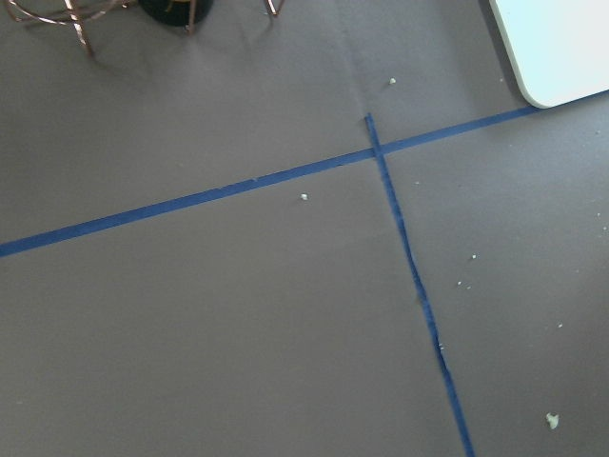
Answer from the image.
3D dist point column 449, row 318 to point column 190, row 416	27.0 centimetres
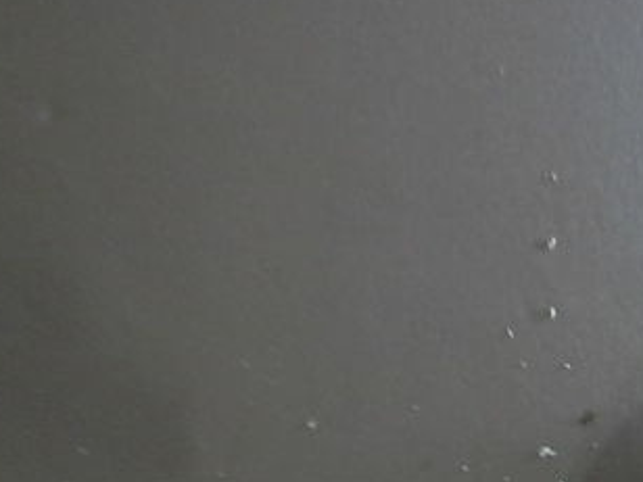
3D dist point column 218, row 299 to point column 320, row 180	3.8 centimetres
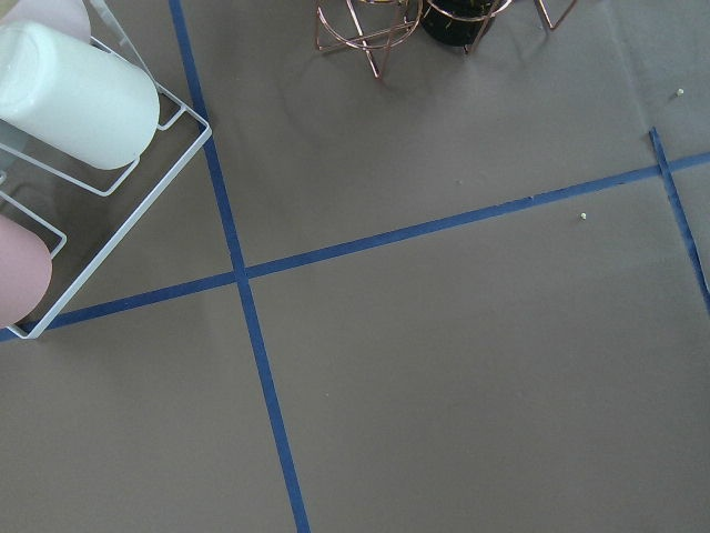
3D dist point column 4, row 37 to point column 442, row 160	32.4 centimetres
